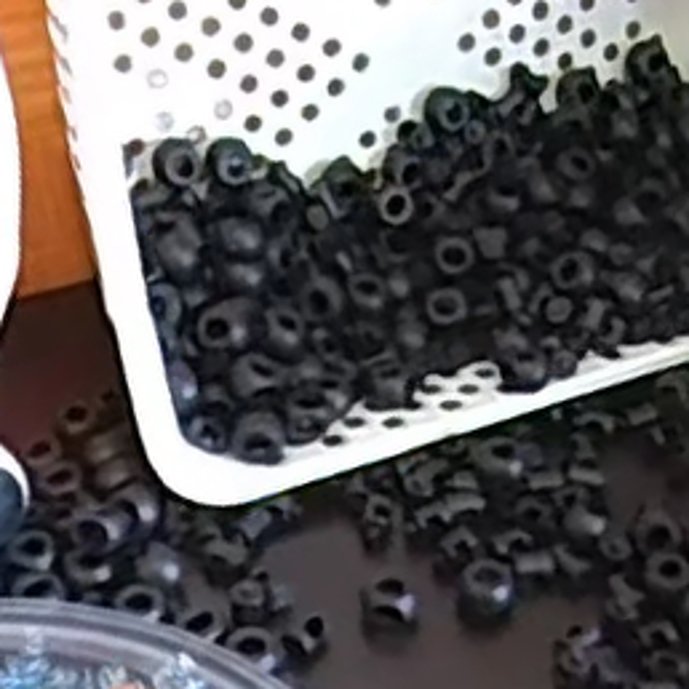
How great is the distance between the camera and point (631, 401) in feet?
1.753

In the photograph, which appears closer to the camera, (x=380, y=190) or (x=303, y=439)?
(x=303, y=439)

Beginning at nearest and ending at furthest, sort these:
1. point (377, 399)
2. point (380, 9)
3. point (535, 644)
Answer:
point (535, 644) < point (377, 399) < point (380, 9)

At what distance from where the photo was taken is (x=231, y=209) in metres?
0.554

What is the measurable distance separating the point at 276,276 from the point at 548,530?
0.138 m

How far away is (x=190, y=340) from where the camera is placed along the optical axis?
20.31 inches

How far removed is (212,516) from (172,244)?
0.111 meters

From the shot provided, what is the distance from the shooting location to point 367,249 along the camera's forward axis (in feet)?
1.865

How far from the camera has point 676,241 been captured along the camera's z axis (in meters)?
0.569

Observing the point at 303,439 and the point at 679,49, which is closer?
the point at 303,439

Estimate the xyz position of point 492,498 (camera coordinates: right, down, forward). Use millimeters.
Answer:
(49, 51, 499)

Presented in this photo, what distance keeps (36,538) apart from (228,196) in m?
0.152

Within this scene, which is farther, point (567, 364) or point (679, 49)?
point (679, 49)

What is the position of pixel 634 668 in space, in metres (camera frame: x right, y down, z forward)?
(0.086, 0.097, 0.441)

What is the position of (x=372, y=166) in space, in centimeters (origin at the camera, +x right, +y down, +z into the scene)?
(1.1, -6.9, 59.1)

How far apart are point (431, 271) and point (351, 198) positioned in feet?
0.144

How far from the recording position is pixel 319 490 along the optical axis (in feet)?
1.644

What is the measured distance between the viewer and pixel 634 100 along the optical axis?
61.8 cm

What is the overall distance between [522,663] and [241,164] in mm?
216

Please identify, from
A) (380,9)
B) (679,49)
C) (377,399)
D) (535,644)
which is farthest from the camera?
(679,49)

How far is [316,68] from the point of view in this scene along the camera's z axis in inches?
22.53

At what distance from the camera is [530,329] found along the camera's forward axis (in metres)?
0.548

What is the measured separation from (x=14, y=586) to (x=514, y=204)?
0.784 feet
